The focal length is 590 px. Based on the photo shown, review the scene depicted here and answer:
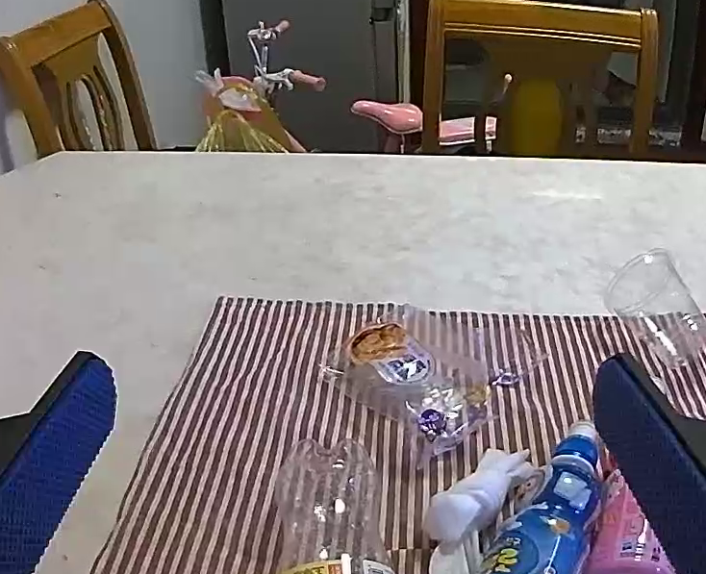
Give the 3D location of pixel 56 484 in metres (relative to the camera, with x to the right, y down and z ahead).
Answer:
(-0.050, 0.036, 0.089)

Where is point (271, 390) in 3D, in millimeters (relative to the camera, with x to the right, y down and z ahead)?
(-63, 82, 456)

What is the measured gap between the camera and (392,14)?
68.18 inches

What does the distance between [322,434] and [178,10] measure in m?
1.585

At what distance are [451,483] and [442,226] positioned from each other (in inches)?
13.28

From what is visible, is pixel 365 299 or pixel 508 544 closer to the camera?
pixel 508 544

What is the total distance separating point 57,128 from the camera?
98.7 centimetres

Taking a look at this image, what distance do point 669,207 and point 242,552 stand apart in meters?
0.621

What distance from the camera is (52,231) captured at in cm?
66.0

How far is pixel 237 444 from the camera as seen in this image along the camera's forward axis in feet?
1.354

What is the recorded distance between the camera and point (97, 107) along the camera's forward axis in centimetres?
111.3

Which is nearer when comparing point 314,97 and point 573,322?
point 573,322

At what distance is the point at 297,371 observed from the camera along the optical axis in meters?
0.474

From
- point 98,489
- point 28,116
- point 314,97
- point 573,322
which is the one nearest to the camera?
point 98,489

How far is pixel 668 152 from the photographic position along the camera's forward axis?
2.565 meters

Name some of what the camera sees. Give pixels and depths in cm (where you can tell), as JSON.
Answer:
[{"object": "blue bottle", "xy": [531, 558], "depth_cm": 27.6}, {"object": "crumpled white tissue", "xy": [477, 500], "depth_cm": 32.8}, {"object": "tipped clear cup", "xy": [655, 306]}, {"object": "pink bottle", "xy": [628, 550], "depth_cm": 27.1}]

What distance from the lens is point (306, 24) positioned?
1.740 meters

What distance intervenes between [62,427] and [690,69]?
10.069ft
